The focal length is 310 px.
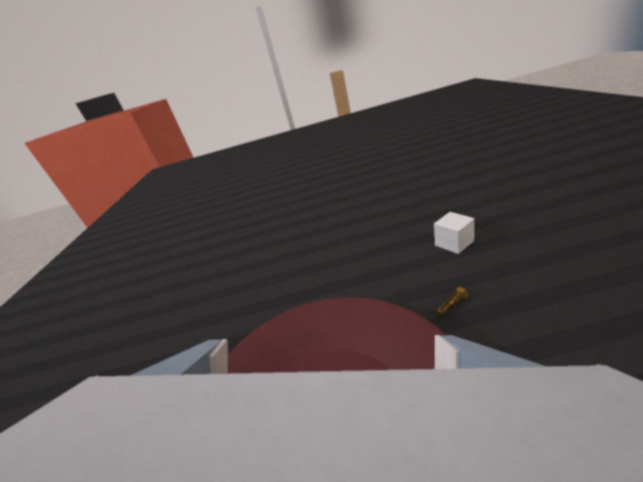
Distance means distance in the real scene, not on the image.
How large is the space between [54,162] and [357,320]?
190.1cm

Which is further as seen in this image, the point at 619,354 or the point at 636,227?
the point at 636,227

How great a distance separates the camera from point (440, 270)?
28.6 cm

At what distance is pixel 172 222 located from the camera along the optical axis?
54.9cm

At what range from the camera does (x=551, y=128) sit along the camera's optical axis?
0.495 m

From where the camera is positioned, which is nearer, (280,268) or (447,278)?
(447,278)

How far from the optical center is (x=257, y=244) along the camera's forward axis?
40.9 centimetres

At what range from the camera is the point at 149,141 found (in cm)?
156.1

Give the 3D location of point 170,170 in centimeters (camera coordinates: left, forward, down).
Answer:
(43.3, 89.4, -20.3)

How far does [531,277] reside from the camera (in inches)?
9.99

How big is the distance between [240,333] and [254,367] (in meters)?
0.056

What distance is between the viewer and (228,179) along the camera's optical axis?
26.90 inches

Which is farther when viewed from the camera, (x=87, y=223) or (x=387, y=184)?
(x=87, y=223)

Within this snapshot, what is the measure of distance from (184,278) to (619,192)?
0.486 metres

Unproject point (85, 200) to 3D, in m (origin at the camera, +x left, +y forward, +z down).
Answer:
(1.235, 1.636, -0.213)

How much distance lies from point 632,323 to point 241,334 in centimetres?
28.5

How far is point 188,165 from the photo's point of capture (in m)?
0.892
